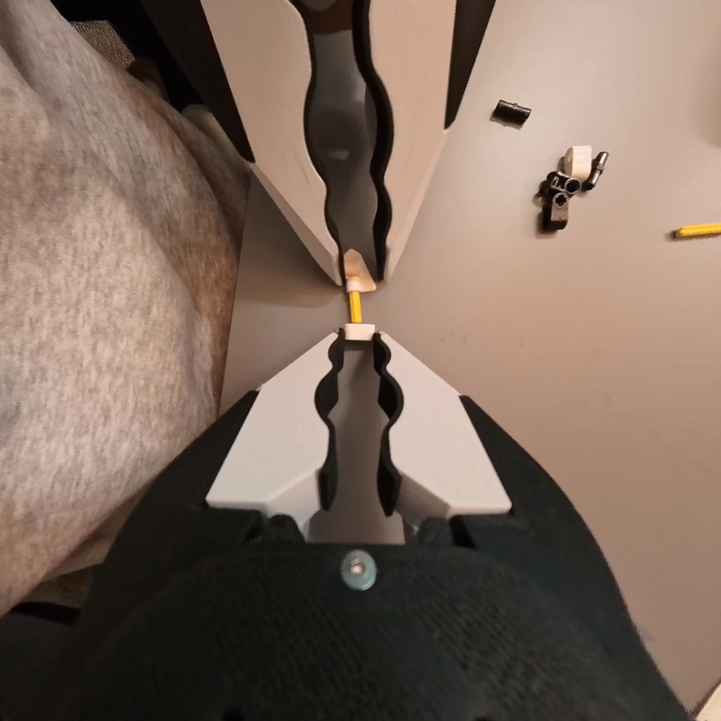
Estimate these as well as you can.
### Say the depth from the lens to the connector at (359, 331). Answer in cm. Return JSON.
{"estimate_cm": 15}

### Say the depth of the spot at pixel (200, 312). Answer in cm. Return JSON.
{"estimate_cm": 18}

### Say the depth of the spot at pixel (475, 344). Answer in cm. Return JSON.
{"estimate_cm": 16}

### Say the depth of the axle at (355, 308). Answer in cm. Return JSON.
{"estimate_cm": 15}

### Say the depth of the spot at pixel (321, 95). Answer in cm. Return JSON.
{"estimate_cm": 15}

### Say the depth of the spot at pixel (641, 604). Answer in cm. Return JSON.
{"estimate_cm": 15}

